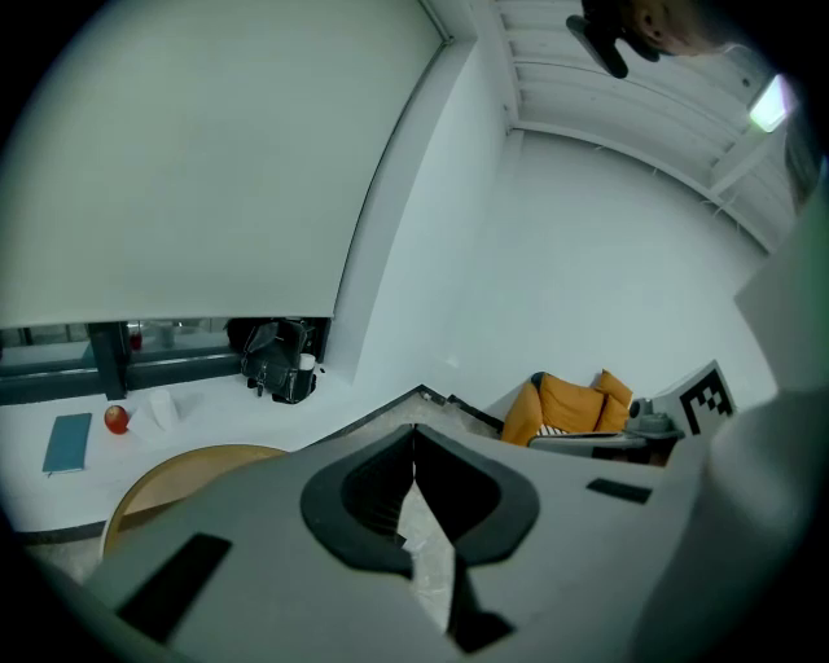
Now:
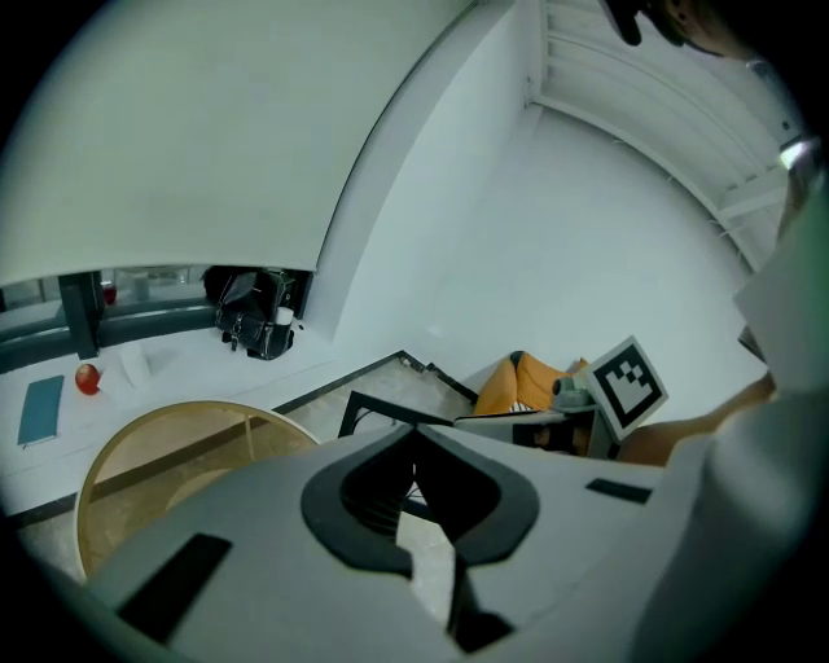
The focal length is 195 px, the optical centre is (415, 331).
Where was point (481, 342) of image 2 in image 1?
[499, 368]
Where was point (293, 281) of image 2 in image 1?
[313, 329]
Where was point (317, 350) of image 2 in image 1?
[339, 391]
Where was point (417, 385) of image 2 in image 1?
[440, 418]
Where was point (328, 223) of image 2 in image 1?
[341, 271]
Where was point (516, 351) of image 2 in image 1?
[536, 373]
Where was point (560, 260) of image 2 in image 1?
[566, 276]
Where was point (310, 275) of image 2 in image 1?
[328, 321]
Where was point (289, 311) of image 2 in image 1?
[311, 357]
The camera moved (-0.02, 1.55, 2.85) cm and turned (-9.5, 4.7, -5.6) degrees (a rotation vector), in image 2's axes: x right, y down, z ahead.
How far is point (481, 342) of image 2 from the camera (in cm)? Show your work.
Same point in image 1: (499, 368)
Lens distortion: small
Without the rotation = (499, 368) rotated by (9.5, -4.7, 5.6) degrees = (477, 341)
Parallax in x = 477 - 481 = -4 px, too small to triangulate
Depth ≈ 161.9 cm
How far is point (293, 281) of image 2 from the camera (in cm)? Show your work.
Same point in image 1: (313, 329)
Lens distortion: too large to triangulate
Depth ≈ 64.7 cm
